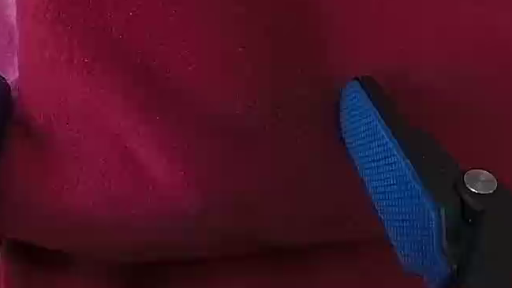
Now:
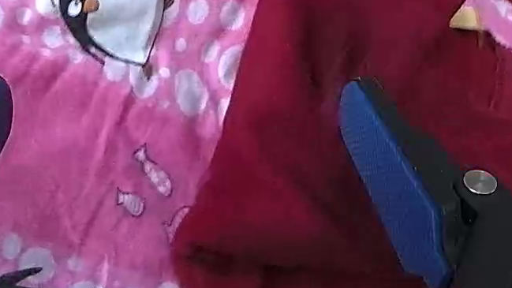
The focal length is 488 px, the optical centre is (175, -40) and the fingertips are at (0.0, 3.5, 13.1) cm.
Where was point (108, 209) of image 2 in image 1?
out of view
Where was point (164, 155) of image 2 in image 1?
out of view
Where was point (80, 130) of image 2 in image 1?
out of view
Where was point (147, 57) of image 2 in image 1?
out of view
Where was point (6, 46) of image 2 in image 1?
out of view
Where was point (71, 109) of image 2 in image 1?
out of view
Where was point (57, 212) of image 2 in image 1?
out of view
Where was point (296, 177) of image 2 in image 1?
[164, 92]
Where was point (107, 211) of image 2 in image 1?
out of view
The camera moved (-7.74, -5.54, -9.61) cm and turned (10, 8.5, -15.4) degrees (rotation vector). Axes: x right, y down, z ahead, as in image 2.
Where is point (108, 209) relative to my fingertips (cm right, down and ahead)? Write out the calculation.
Match in image 1: out of view, so can't triangulate
Depth by eye ~ 16.5 cm
Right of the camera ~ -2.5 cm
Down from the camera ~ 9.3 cm
From the fingertips = (right, down, depth) - fingertips = (-2.5, 9.3, 16.5) - (0.0, 3.5, 13.1) = (-2.5, 5.8, 3.4) cm
Between the fingers? no
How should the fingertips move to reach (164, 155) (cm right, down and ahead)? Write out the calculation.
Match in image 1: out of view, so can't triangulate
Depth by eye ~ 19.4 cm
Right of the camera ~ -0.5 cm
Down from the camera ~ 8.2 cm
From the fingertips = (right, down, depth) - fingertips = (-0.5, 8.2, 19.4) - (0.0, 3.5, 13.1) = (-0.5, 4.7, 6.3) cm
Between the fingers? no
